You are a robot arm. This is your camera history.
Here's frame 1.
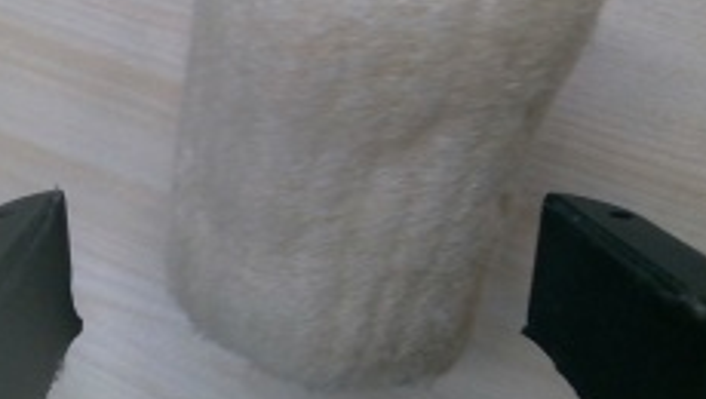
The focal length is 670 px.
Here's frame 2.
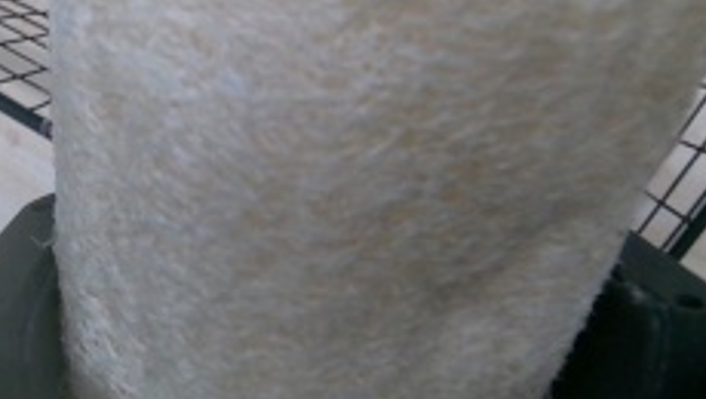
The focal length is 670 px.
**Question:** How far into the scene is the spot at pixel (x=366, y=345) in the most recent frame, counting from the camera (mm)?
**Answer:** The spot at pixel (x=366, y=345) in the most recent frame has a depth from the camera of 62 mm.

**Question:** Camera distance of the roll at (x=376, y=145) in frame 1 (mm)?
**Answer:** The roll at (x=376, y=145) in frame 1 sits 100 mm from the camera.

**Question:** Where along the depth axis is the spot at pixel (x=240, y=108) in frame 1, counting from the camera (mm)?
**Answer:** In camera coordinates, the spot at pixel (x=240, y=108) in frame 1 has a depth of 102 mm.

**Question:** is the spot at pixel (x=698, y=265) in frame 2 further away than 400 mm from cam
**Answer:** no

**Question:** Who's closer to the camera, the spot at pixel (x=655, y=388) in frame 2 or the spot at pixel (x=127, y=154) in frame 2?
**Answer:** Between the spot at pixel (x=655, y=388) in frame 2 and the spot at pixel (x=127, y=154) in frame 2, the one closer to the camera is the spot at pixel (x=127, y=154) in frame 2.

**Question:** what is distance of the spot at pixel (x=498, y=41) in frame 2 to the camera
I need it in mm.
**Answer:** The spot at pixel (x=498, y=41) in frame 2 is at a depth of 48 mm.

